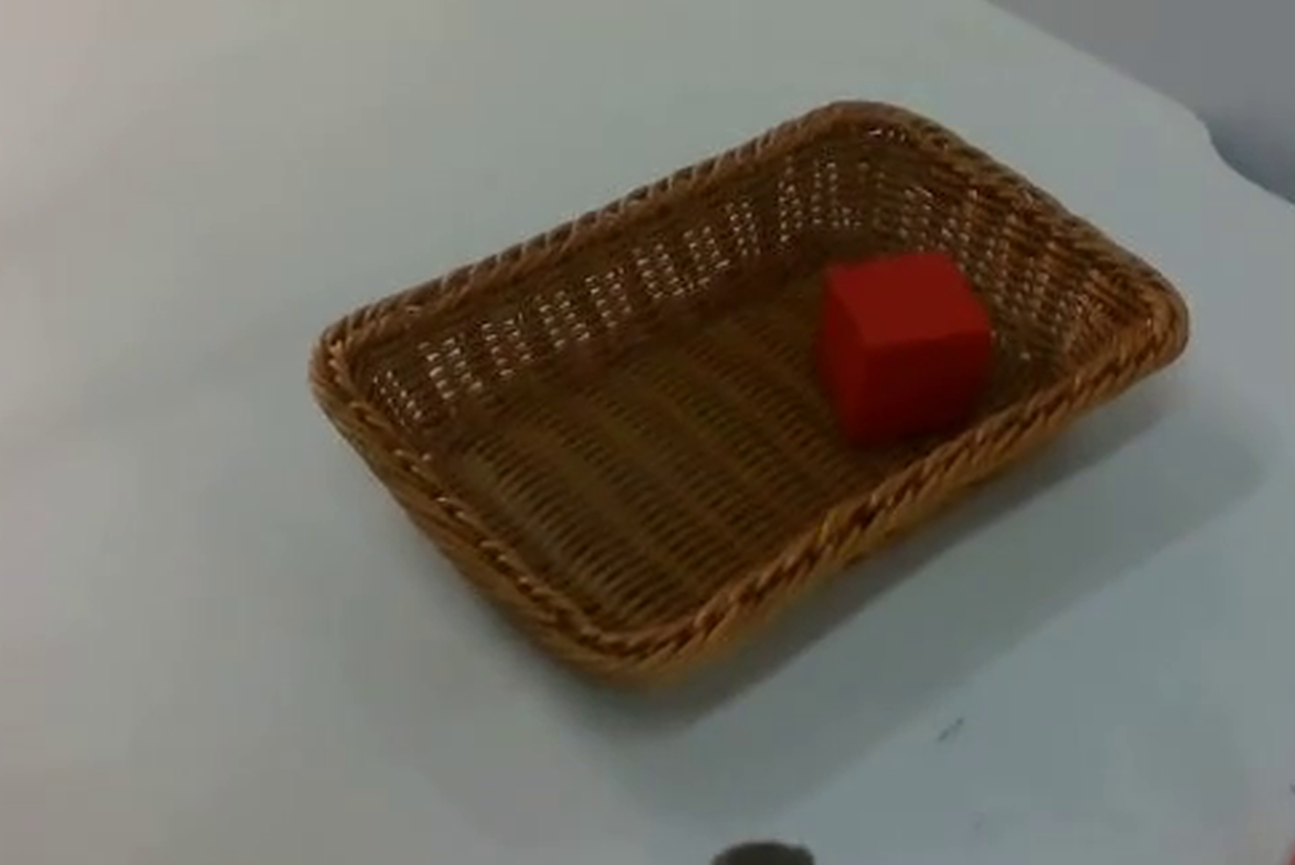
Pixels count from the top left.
Question: Does the cube at (903, 344) measure less than 50 mm from side to side?
Answer: No.

Question: Could you work out the distance between the basket at (504, 456) and the cube at (903, 344)?
Answer: 158 mm.

Question: Give me the range from the camera to the basket at (504, 456).
Answer: 630 mm.

Question: From the camera, how far is the cube at (903, 344)?
Answer: 602 mm.

